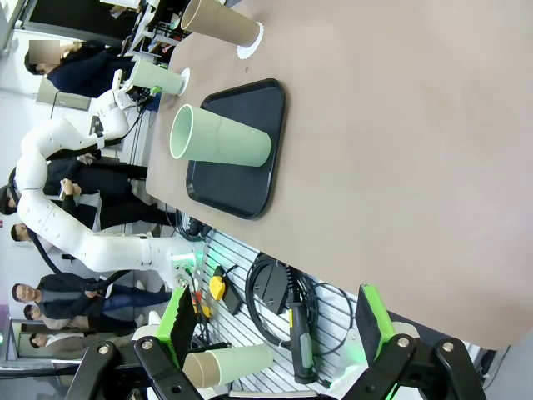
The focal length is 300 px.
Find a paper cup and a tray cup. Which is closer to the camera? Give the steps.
Paper cup: pixel (148, 75), depth ≈ 82.4 cm
Tray cup: pixel (202, 135), depth ≈ 43.0 cm
Depths: 43.0 < 82.4
Closer to the camera: tray cup
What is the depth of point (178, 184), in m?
0.84
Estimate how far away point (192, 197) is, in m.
0.73
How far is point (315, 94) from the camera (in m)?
0.45
